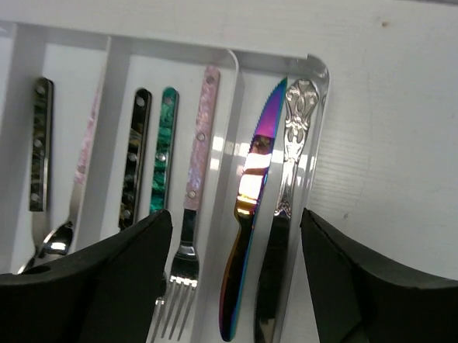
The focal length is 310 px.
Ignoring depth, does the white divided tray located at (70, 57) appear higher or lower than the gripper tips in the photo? Higher.
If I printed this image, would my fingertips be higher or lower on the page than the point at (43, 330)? Higher.
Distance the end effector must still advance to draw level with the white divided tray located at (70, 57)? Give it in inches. 6.6 inches.
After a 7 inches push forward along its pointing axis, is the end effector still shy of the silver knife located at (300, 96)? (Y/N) N.
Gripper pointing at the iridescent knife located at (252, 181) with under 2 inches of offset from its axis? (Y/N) N.
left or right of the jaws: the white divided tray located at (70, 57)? Left.
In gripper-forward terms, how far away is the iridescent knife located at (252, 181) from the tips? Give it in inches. 2.8 inches.
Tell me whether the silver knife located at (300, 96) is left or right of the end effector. Right.
